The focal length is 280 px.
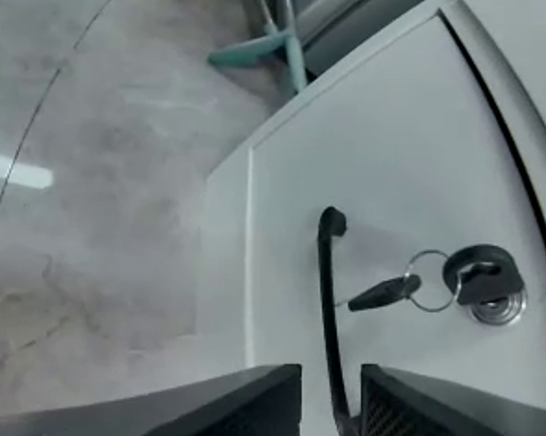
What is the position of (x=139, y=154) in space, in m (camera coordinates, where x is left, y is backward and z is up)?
(0.135, -0.276, 0.064)

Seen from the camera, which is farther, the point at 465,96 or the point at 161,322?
the point at 161,322

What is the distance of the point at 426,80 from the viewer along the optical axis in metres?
0.117

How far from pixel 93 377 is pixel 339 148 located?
0.795 feet

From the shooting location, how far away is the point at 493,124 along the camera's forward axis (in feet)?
0.281

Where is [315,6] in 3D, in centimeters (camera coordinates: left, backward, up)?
(-5.3, -37.0, 32.5)

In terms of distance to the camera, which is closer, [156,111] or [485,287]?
[485,287]

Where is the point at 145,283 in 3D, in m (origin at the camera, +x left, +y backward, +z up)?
(0.113, -0.238, -0.056)

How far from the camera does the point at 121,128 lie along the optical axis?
0.270 metres

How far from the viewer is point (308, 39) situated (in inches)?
16.99

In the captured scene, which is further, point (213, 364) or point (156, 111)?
point (156, 111)

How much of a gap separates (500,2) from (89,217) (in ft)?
1.020

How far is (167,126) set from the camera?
0.307 metres

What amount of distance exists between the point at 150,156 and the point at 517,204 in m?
0.301

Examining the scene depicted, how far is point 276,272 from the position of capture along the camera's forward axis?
0.182m

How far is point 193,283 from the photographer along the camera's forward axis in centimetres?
26.5

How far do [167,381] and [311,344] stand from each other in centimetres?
15.2

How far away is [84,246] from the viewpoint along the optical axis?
21.7cm

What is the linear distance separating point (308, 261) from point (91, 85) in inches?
11.20

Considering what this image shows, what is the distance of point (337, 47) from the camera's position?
1.445ft

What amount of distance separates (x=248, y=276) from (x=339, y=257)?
0.289 ft

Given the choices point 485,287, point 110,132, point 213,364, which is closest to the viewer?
point 485,287

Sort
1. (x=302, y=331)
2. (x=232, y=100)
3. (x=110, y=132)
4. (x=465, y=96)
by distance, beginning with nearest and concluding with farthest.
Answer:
(x=465, y=96), (x=302, y=331), (x=110, y=132), (x=232, y=100)
